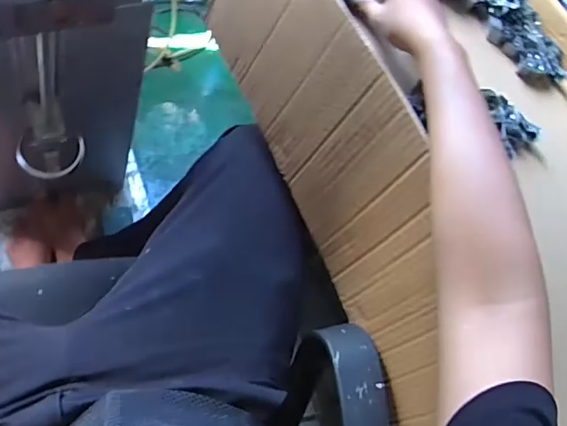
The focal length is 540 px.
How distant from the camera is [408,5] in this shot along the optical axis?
1.649 feet

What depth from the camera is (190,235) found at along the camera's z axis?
1.880ft

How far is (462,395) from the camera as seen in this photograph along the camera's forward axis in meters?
0.31

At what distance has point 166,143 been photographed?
4.461 feet

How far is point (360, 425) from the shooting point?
48.6cm

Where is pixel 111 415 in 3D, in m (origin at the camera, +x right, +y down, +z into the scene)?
(-0.125, 0.161, 0.388)

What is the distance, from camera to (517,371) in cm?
29.0

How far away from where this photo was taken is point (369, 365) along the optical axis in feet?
1.67

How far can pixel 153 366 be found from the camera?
1.615 feet

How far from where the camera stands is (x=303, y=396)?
0.63 meters
